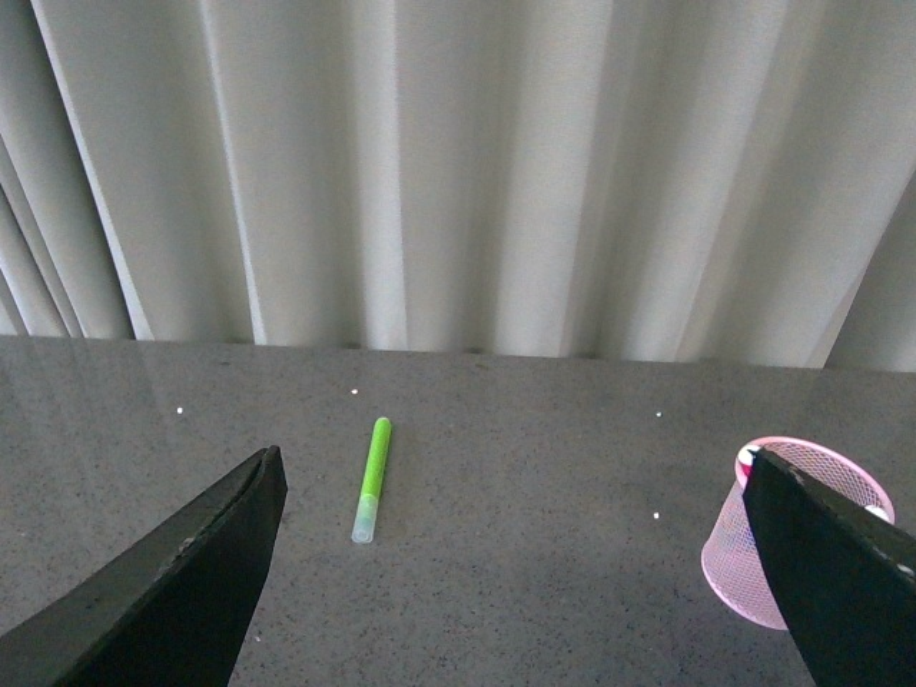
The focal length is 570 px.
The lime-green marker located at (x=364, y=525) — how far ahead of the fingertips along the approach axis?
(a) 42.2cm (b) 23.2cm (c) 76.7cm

b

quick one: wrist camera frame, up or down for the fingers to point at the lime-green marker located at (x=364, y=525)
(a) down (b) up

a

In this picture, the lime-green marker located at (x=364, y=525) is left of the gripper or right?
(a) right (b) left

b

